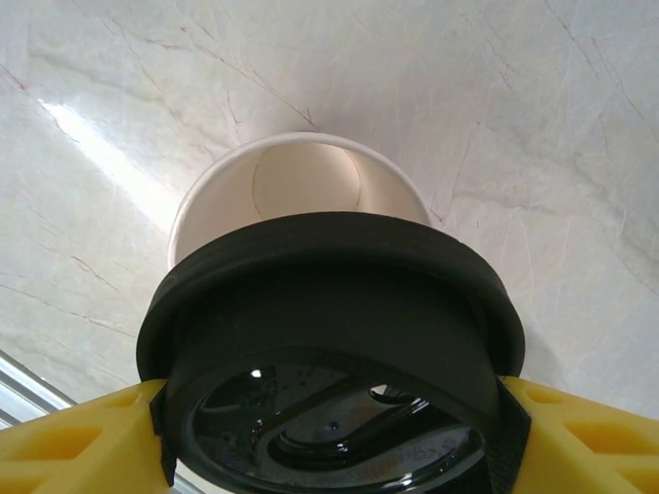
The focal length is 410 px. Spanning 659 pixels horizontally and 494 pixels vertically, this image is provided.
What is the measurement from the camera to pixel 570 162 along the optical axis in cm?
23.1

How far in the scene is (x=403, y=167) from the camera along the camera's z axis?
0.229 meters

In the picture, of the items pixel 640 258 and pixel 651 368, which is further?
pixel 651 368

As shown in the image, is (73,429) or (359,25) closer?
(73,429)

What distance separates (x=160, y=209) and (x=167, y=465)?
0.575ft

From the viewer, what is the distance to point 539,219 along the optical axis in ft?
0.802

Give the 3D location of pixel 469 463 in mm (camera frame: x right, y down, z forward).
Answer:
(31, 47, 87)

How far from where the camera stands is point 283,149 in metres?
0.222

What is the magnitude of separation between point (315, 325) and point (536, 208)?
8.78 inches

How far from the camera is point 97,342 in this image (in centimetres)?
26.9

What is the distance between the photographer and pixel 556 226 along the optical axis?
24.7 cm

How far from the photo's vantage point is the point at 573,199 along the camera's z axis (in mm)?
240

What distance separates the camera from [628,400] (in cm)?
30.7

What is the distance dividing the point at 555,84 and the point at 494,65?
0.117 ft

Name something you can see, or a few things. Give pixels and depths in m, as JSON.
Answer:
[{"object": "black lid", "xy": [330, 298], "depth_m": 0.066}]

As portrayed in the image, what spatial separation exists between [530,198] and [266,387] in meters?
0.218

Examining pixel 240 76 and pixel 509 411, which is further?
pixel 240 76

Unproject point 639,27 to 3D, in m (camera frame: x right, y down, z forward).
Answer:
(0.160, -0.112, 0.204)
